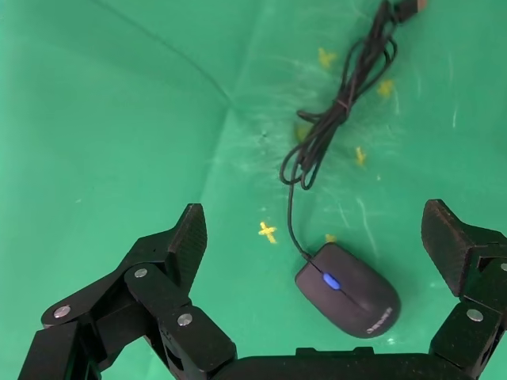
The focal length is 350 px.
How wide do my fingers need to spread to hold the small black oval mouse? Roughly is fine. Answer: I'd put it at 0.06 meters.
